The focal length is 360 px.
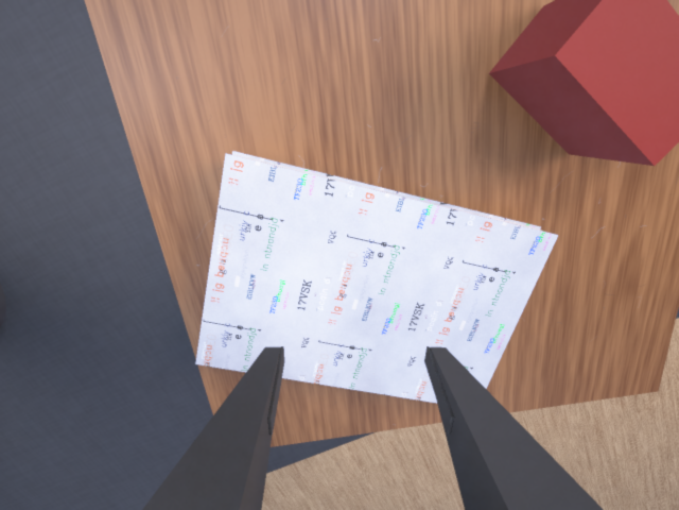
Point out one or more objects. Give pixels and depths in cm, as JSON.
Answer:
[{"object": "block", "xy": [599, 77], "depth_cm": 16.7}, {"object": "book", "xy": [360, 279], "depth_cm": 24.5}]

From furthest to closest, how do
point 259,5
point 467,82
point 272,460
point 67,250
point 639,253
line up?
point 272,460
point 639,253
point 67,250
point 467,82
point 259,5

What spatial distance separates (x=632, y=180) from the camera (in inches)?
10.00

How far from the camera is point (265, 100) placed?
22.2cm

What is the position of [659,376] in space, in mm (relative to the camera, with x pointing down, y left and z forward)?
(107, -281, 318)

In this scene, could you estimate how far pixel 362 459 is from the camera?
1.28 meters

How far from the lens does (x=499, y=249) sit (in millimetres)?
243

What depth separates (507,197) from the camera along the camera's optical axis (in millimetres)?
253

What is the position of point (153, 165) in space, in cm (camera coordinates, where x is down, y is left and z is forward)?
(-5.7, 11.8, 23.0)

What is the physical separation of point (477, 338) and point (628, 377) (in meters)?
0.17

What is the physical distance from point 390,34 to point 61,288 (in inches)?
10.89

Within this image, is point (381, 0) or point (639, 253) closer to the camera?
point (381, 0)

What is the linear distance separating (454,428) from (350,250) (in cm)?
13.6

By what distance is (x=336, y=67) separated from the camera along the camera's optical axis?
0.22 m

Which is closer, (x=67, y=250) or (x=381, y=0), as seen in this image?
(x=381, y=0)

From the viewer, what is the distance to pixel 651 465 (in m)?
1.39

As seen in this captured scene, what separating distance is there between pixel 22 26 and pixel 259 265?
0.607 feet

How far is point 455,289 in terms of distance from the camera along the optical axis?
252mm
